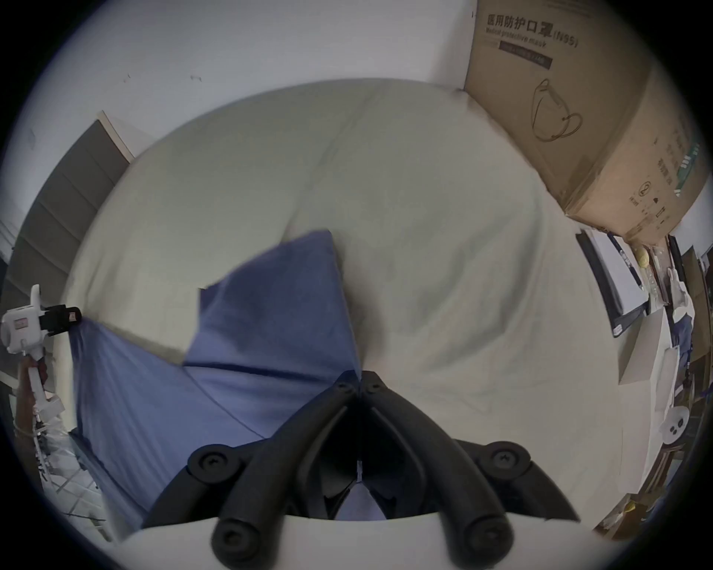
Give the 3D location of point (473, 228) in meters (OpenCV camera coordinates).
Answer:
(0.123, -0.059, 0.195)

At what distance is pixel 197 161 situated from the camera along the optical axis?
11.58 inches

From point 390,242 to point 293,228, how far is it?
96mm

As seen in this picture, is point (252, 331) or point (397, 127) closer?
point (252, 331)

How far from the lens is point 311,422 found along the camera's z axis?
63 mm

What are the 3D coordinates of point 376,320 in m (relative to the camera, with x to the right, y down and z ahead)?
(0.016, 0.027, 0.164)

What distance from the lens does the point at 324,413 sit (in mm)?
68

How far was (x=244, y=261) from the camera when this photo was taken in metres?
0.19

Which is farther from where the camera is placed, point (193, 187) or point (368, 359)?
point (193, 187)

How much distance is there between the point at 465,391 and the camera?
0.14 m

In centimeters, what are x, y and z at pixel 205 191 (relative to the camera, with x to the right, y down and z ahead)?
(-22.6, -14.2, 24.5)

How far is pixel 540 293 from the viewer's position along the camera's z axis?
16.4 cm

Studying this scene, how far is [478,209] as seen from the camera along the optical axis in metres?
0.21

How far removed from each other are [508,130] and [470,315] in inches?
18.42

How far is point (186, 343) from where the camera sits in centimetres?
16.1

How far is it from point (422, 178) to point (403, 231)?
0.09 metres

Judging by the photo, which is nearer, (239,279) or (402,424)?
(402,424)

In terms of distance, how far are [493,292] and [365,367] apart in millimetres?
132

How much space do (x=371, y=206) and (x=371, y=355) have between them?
14.6 cm

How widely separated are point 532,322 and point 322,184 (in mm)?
267

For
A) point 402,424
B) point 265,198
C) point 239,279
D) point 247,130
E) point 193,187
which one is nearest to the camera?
point 402,424

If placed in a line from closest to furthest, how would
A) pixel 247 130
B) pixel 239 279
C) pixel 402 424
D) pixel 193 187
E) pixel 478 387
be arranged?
1. pixel 402 424
2. pixel 478 387
3. pixel 239 279
4. pixel 193 187
5. pixel 247 130

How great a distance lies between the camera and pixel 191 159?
30.5 cm
